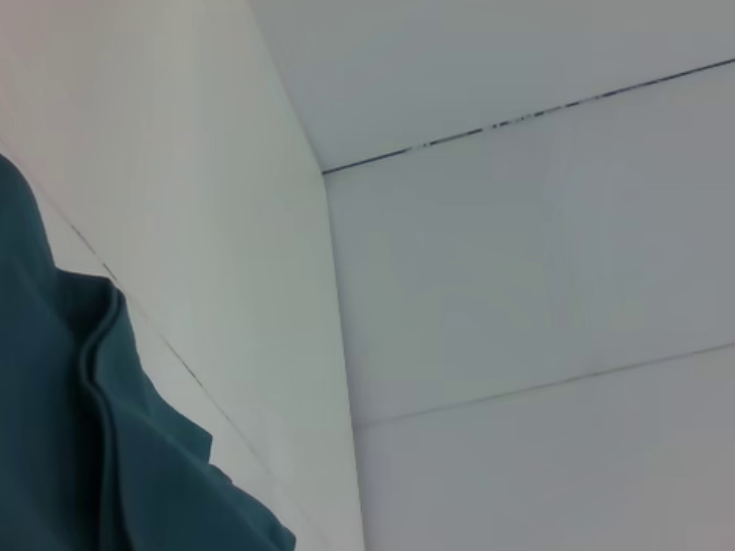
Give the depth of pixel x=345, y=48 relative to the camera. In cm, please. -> 110.0 cm
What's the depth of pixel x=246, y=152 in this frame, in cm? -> 86.5 cm
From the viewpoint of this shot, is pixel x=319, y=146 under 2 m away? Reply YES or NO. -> YES
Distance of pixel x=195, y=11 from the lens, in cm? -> 80.8 cm
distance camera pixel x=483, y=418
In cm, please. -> 99.7 cm
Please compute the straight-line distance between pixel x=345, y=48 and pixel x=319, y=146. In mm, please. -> 153 mm
